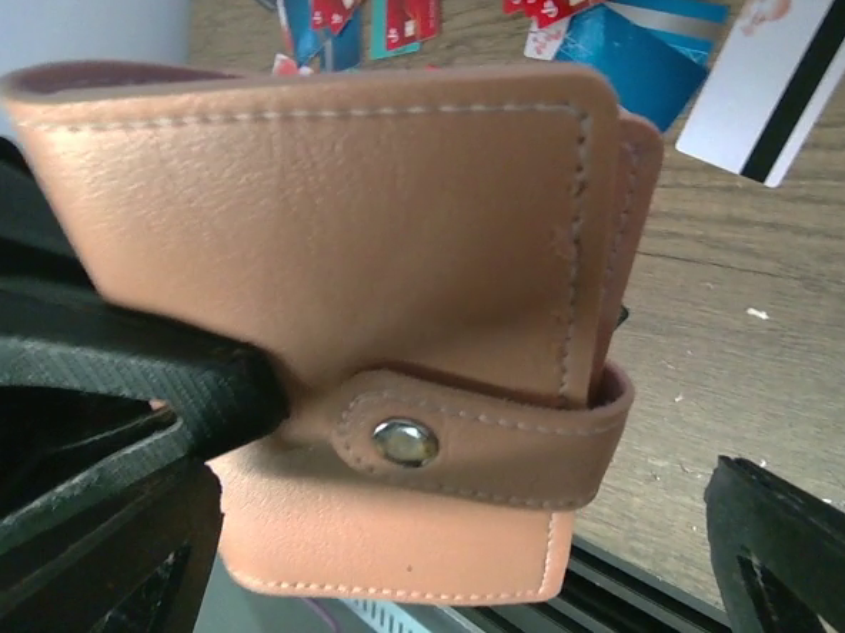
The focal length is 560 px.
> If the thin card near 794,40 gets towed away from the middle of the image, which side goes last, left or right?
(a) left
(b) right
a
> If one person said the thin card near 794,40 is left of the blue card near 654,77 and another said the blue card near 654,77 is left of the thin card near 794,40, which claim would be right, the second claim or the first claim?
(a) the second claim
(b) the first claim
a
